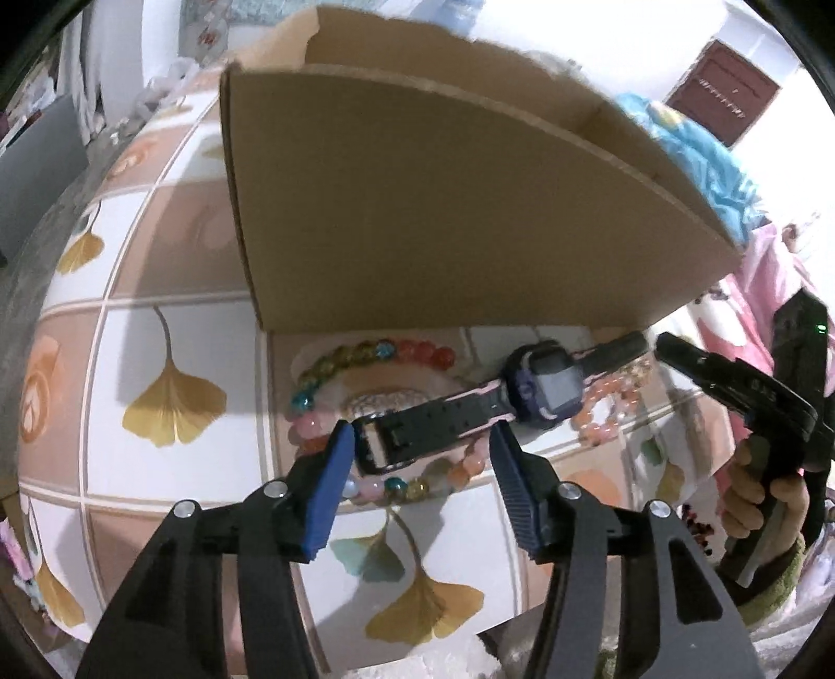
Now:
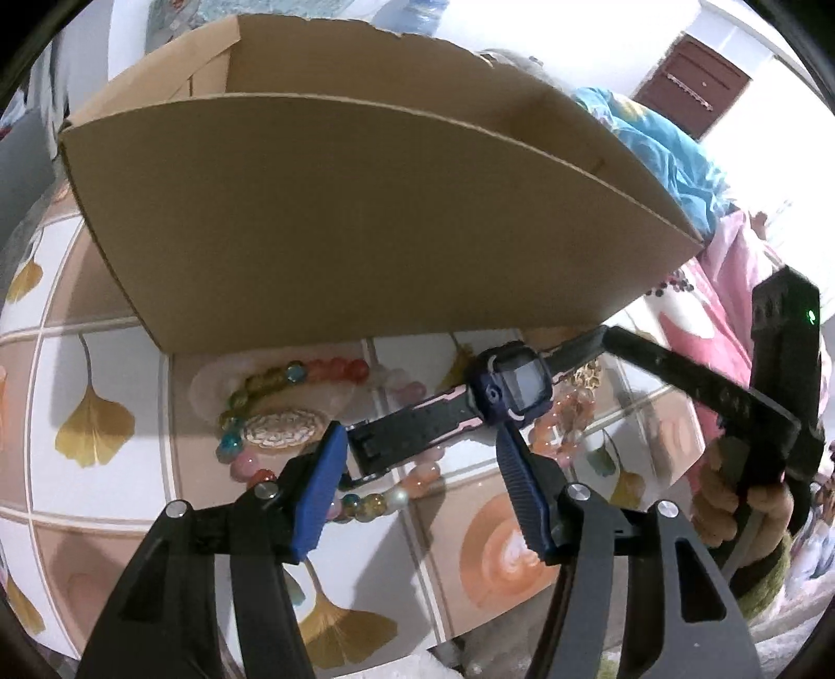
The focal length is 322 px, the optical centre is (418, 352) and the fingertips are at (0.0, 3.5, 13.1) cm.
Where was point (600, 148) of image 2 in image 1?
[644, 155]
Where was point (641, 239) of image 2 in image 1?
[684, 245]
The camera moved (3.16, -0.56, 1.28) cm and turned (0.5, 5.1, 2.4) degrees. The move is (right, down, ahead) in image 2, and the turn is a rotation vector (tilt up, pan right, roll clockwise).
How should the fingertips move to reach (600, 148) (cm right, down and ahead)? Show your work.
Match in image 1: (644, 155)
Lens distortion: too large to triangulate
Depth by eye ≈ 18.6 cm
Right of the camera ≈ 14.4 cm
Down from the camera ≈ -16.1 cm
Offset = (right, down, depth) - fingertips = (14.4, -16.1, 18.6) - (0.0, 3.5, 13.1) = (14.4, -19.6, 5.5) cm
Between the fingers? no
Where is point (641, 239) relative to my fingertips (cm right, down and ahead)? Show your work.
Match in image 1: (684, 245)
Lens distortion: too large to triangulate
Depth by eye ≈ 11.1 cm
Right of the camera ≈ 9.9 cm
Down from the camera ≈ -5.0 cm
Offset = (right, down, depth) - fingertips = (9.9, -5.0, 11.1) - (0.0, 3.5, 13.1) = (9.9, -8.5, -2.0) cm
Between the fingers? no
